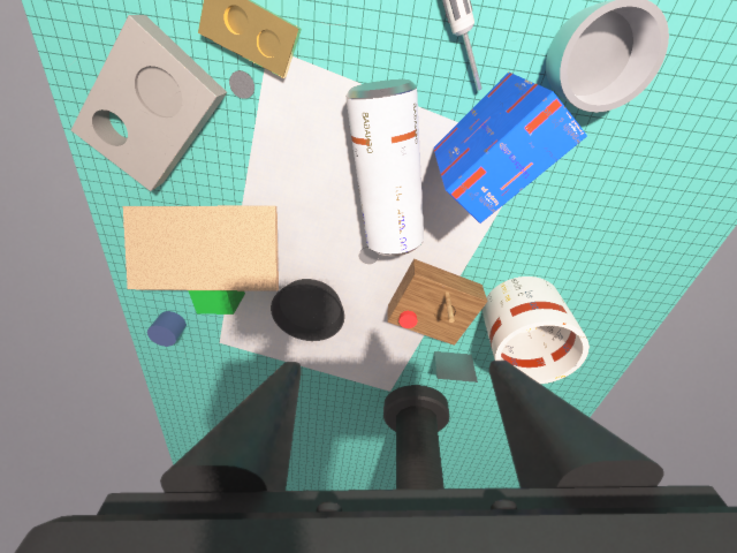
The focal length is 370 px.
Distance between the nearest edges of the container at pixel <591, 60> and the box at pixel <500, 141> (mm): 14mm
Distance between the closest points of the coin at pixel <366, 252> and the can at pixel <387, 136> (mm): 22mm
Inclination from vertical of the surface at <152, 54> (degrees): 90 deg
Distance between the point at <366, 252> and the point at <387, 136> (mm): 139mm
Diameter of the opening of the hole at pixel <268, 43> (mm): 18mm
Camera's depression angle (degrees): 56 deg
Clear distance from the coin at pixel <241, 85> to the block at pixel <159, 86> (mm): 5mm
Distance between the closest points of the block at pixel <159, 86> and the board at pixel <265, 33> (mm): 22mm
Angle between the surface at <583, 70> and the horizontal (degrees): 0 deg
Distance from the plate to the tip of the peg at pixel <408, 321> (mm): 6mm
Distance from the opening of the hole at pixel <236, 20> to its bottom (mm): 7mm
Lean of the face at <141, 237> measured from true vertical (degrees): 61 deg
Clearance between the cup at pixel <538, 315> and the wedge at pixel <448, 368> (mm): 46mm
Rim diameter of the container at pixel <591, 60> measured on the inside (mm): 57mm
